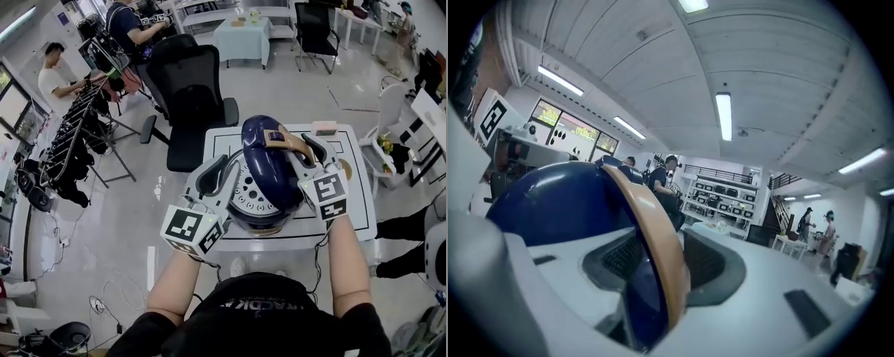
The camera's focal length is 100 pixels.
Is the distance from the camera to pixel (748, 194) greater than the distance to pixel (672, 151)? Answer yes or no.
No

What margin of depth does pixel (595, 128) have over pixel (752, 104), in feet? Round it.
7 ft

How much further from the camera does pixel (701, 189) appear to be than pixel (635, 85), in feet? Round it.
4 ft

What distance separates pixel (672, 151) from pixel (752, 104), in feet? Round it.
10 ft

